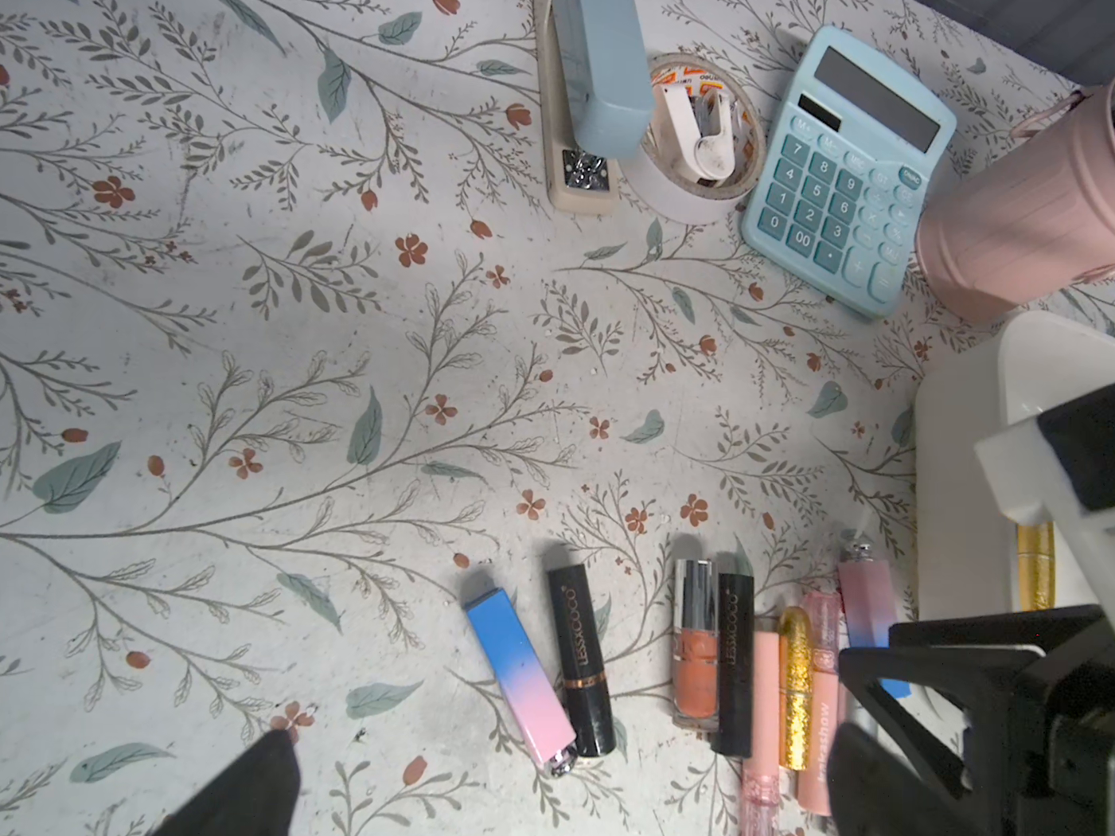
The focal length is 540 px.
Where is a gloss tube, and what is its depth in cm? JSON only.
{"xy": [492, 614], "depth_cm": 23.2}
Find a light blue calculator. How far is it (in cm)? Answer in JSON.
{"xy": [863, 129], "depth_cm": 35.4}
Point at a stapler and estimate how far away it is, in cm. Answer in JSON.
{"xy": [593, 66], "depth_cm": 25.0}
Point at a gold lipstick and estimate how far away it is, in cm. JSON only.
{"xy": [794, 620], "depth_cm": 28.4}
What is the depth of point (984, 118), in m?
0.445
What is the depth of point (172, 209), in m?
0.241
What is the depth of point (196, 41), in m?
0.258
